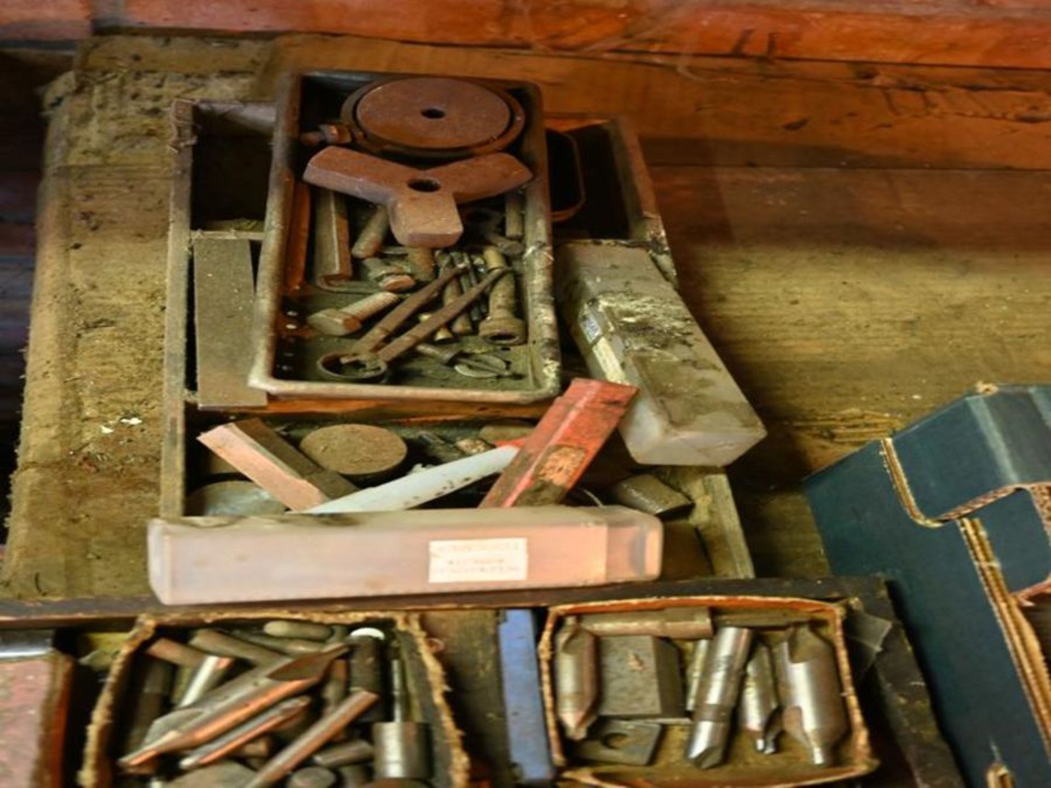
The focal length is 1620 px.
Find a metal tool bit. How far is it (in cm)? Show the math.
Pixel: (235, 703)
Edge pixels: (119, 762), (346, 646)
Apparent size = √((346 − 119)² + (762 − 646)²) = 255 px
Real size ≈ 12.5 cm
Depth = focal length × real size / apparent size = 1620 × 12.5 / 255 = 79.4 cm
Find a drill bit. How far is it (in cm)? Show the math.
Pixel: (810, 694)
Edge pixels: (797, 626), (825, 765)
Apparent size = √((825 − 797)² + (765 − 626)²) = 142 px
Real size ≈ 7.3 cm
Depth = focal length × real size / apparent size = 1620 × 7.3 / 142 = 83.3 cm
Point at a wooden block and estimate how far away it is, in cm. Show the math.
Pixel: (223, 322)
Edge pixels: (219, 239), (227, 406)
Apparent size = √((227 − 219)² + (406 − 239)²) = 167 px
Real size ≈ 9.9 cm
Depth = focal length × real size / apparent size = 1620 × 9.9 / 167 = 96.0 cm
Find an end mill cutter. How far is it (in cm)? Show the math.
Pixel: (718, 696)
Edge pixels: (700, 767), (735, 626)
Apparent size = √((735 − 700)² + (767 − 626)²) = 145 px
Real size ≈ 7.5 cm
Depth = focal length × real size / apparent size = 1620 × 7.5 / 145 = 83.8 cm
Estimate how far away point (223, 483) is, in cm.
91.4
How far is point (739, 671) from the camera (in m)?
0.842
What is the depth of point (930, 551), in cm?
88.4
